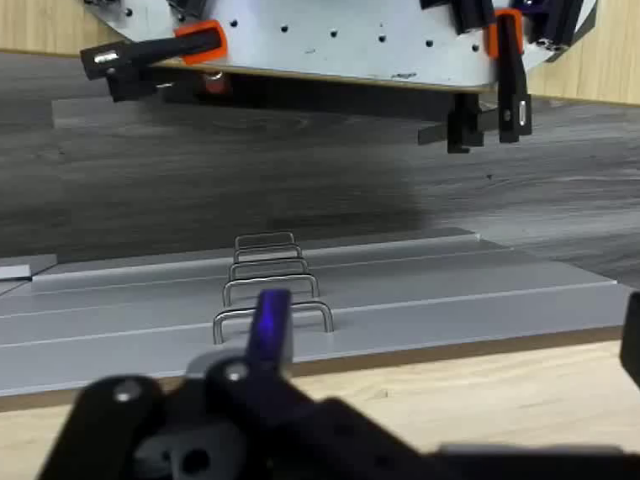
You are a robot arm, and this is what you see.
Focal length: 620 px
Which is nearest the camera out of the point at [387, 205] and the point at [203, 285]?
It's the point at [203, 285].

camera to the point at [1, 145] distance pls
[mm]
It's 1267 millimeters away.

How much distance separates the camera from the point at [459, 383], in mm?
466 millimeters, roughly.

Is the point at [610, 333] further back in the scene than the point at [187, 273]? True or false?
false

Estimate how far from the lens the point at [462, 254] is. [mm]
Looks like 974 millimeters.

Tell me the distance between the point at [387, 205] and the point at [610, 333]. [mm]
906 millimeters or so.

